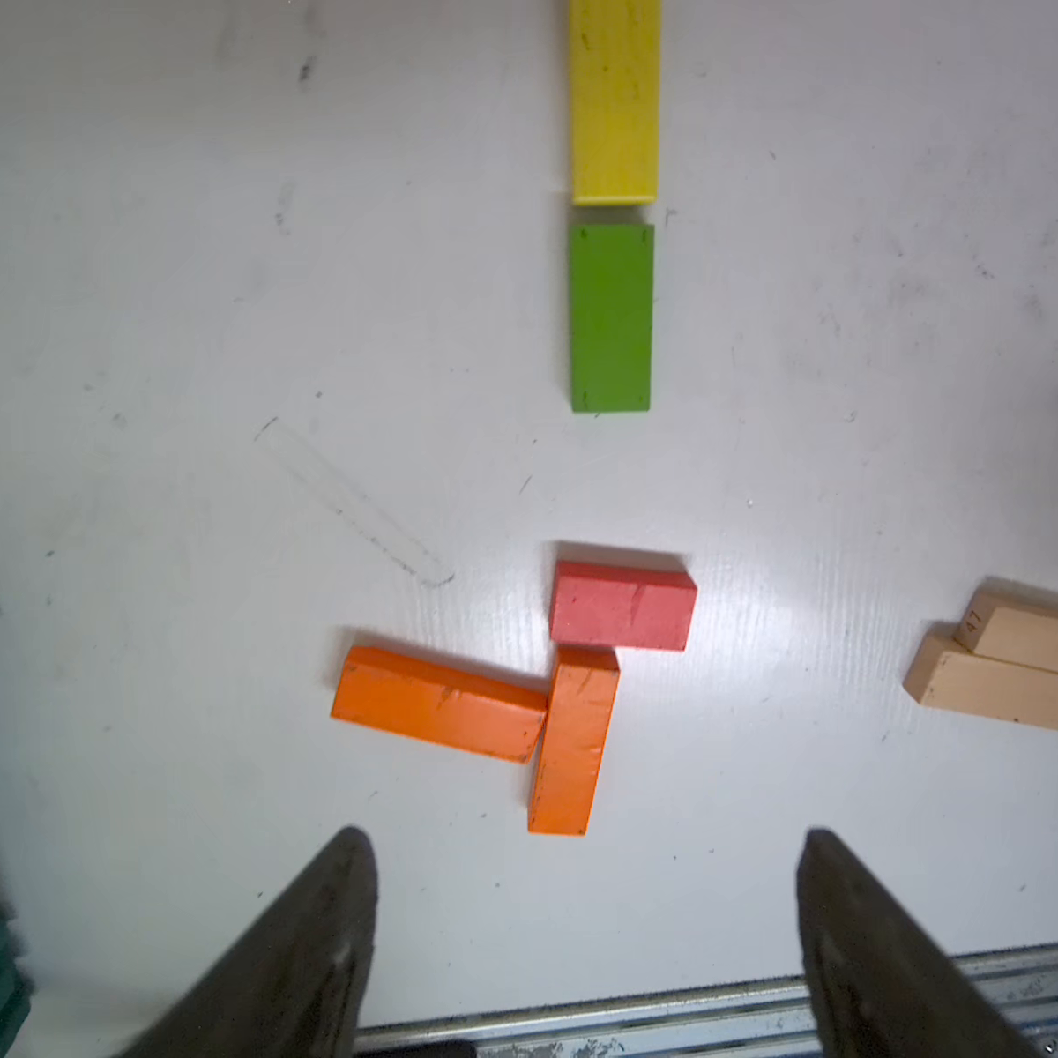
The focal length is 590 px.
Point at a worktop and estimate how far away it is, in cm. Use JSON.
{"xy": [18, 274], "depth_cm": 19.8}
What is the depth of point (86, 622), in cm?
23.9
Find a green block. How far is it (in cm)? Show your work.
Pixel: (609, 316)
Opposite edges: (569, 310), (652, 310)
Span in pixels = 652 - 569 = 83 px
True span: about 3.0 cm
Distance from the camera = focal length * true span / span in pixels = 590 * 3.0 / 83 = 21.3 cm
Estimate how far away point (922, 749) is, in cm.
30.7
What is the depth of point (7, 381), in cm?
20.8
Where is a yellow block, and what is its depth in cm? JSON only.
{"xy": [615, 100], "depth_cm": 19.0}
